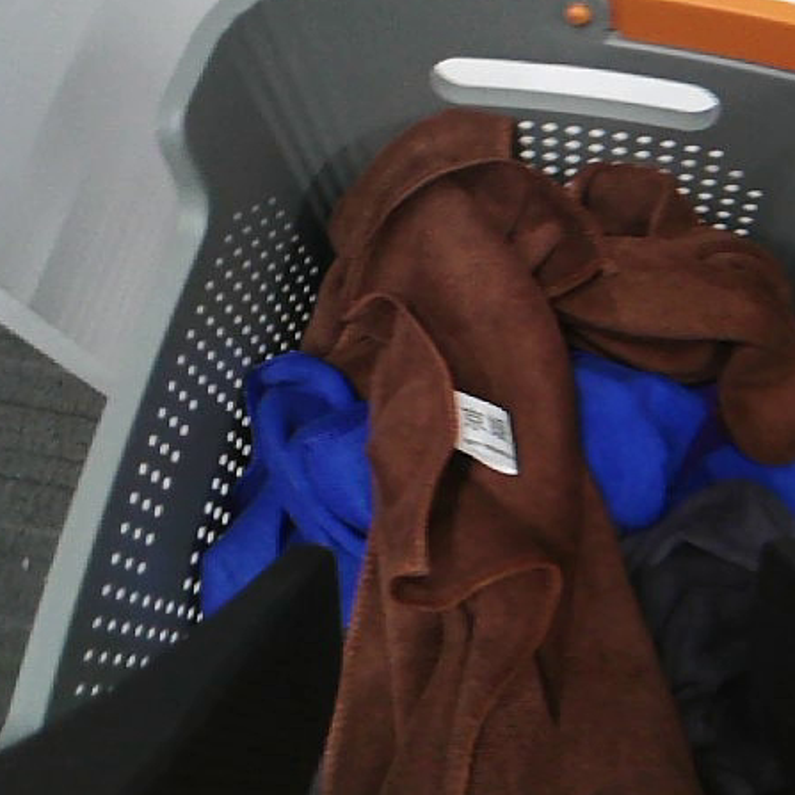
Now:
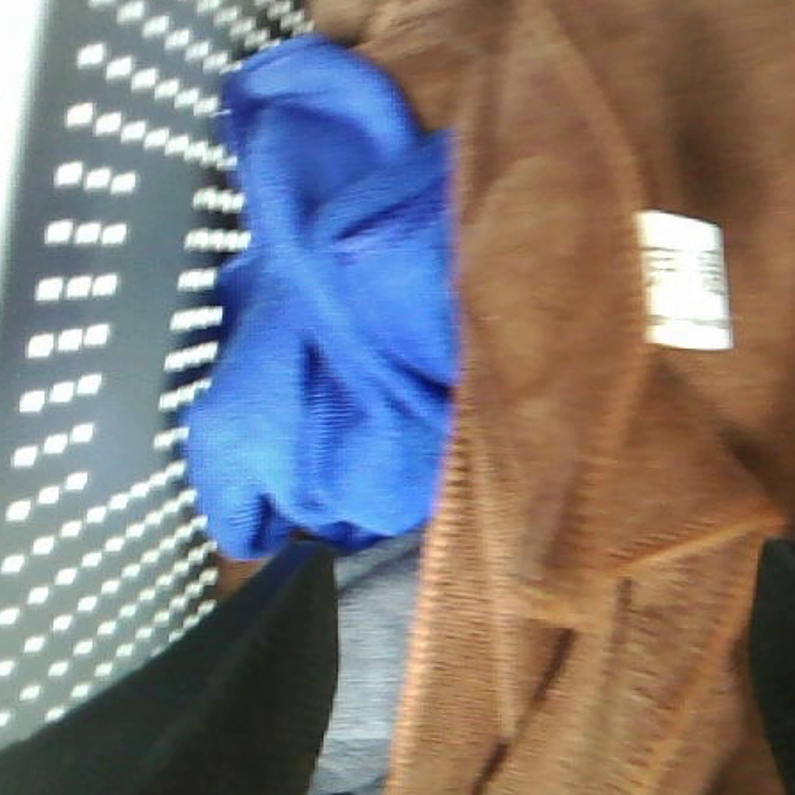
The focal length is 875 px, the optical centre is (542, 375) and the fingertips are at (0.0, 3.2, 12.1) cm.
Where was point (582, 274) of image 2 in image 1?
[429, 431]
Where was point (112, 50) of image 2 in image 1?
[190, 360]
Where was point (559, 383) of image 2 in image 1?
[416, 484]
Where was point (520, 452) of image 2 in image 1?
[398, 530]
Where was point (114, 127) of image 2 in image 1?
[185, 398]
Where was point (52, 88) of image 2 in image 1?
[164, 370]
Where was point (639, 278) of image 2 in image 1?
[455, 423]
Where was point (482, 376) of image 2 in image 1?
[380, 493]
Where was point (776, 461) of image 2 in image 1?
[559, 548]
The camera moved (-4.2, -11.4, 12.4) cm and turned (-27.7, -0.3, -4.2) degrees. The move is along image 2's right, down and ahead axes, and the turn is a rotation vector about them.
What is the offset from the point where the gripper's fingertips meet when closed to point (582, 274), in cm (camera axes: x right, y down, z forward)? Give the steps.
In image 1: (429, 431)
Lens distortion: small
Corrected for the turn = (429, 431) rotated by (27.7, 0.3, 4.2) degrees = (436, -24)
Parallax in y = -24 − 274 = -298 px
Pixels from centre = -24 − 375 = -399 px
Depth = (focal length × move down − pixels from centre × move ahead) ÷ parallax = (875 × (-11.4) − (-399) × 12.4) ÷ (-298) = (-9975 − (-4947.6)) ÷ (-298) = -5027.4 ÷ (-298) = 16.9 cm
Right of the camera = (x − centre x) × depth ÷ focal length = (582 − 542) × 16.9 ÷ 875 = 0.8 cm
Down from the camera = (y − centre y) × depth ÷ focal length = (274 − 375) × 16.9 ÷ 875 = -2.0 cm
Offset = (right, down, depth) − fingertips = (0.8, -2.0, 16.9) − (0.0, 3.2, 12.1) = (0.8, -5.2, 4.8) cm
Is that point where the fingertips would close? no
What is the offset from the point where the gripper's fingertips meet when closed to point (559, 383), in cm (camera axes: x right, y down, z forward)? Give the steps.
In image 1: (416, 484)
Lens distortion: small
Corrected for the turn = (416, 484) rotated by (27.7, 0.3, 4.2) degrees = (421, 36)
Parallax in y = 36 − 383 = -347 px
Pixels from centre = 36 − 375 = -339 px
Depth = (focal length × move down − pixels from centre × move ahead) ÷ parallax = (875 × (-11.4) − (-339) × 12.4) ÷ (-347) = (-9975 − (-4203.6)) ÷ (-347) = -5771.4 ÷ (-347) = 16.6 cm
Right of the camera = (x − centre x) × depth ÷ focal length = (559 − 542) × 16.6 ÷ 875 = 0.3 cm
Down from the camera = (y − centre y) × depth ÷ focal length = (383 − 375) × 16.6 ÷ 875 = 0.2 cm
Offset = (right, down, depth) − fingertips = (0.3, 0.2, 16.6) − (0.0, 3.2, 12.1) = (0.3, -3.0, 4.5) cm
Is that point where the fingertips would close? no
